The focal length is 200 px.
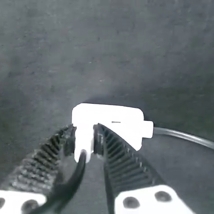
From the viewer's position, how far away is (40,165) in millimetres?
91

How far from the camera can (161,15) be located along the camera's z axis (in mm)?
135

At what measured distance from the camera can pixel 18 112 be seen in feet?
0.54

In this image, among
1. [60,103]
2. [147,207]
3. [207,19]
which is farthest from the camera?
[60,103]

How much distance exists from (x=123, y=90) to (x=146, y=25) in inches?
1.84

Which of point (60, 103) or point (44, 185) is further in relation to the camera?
point (60, 103)

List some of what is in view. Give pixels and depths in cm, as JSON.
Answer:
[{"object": "white two-prong plug", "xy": [115, 119], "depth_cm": 14.6}]

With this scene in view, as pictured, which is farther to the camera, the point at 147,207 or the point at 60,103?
the point at 60,103

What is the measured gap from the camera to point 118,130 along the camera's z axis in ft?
0.48

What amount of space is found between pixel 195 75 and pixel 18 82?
132mm

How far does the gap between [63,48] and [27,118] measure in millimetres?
64

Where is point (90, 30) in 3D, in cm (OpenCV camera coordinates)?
(-1.2, -5.4, 14.2)

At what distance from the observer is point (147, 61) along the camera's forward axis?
143 mm

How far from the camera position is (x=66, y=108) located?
15.9 centimetres

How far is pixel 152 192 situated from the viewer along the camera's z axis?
79 mm

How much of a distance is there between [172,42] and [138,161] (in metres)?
0.09

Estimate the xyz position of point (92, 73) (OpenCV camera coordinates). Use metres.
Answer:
(-0.011, -0.025, 0.150)

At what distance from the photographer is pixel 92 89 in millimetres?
153
